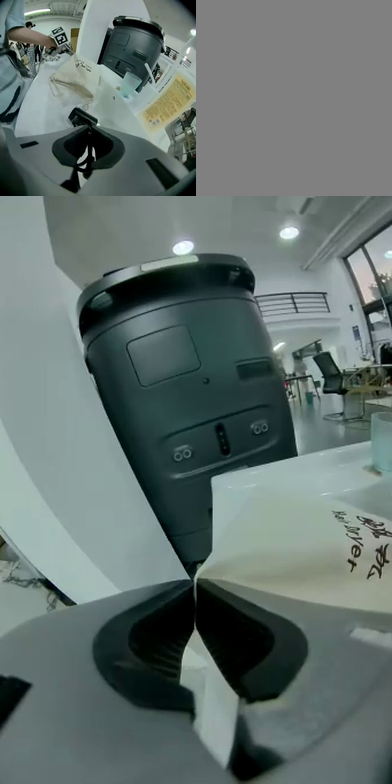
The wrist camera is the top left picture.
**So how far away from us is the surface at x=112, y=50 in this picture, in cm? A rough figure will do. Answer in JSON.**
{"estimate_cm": 50}

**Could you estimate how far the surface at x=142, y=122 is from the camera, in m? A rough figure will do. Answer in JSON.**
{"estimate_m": 0.18}

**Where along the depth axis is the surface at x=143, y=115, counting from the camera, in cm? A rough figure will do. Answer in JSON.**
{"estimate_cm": 19}

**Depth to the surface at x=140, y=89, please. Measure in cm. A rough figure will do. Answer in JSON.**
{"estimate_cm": 54}

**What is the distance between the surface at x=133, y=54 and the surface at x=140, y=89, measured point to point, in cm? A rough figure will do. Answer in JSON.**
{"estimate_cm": 35}

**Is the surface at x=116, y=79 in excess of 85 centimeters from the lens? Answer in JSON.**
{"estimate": false}

